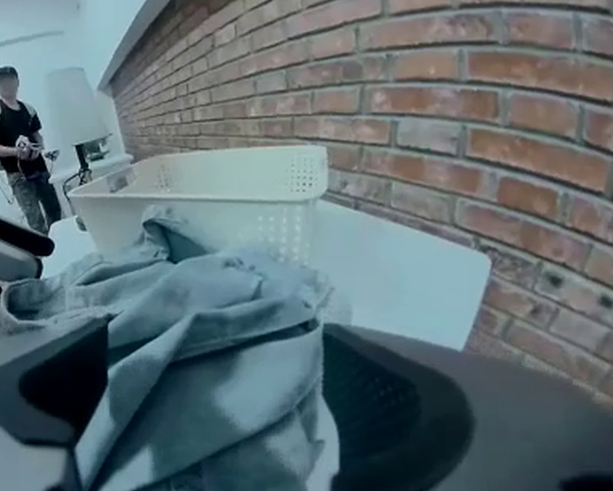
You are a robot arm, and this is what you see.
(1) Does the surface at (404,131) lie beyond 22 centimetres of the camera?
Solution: yes
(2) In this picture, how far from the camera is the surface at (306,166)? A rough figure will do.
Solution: 42 centimetres
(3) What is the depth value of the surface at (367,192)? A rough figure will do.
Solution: 53 centimetres
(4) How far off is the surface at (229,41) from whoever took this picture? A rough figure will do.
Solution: 54 centimetres
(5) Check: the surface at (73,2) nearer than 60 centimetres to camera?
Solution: no
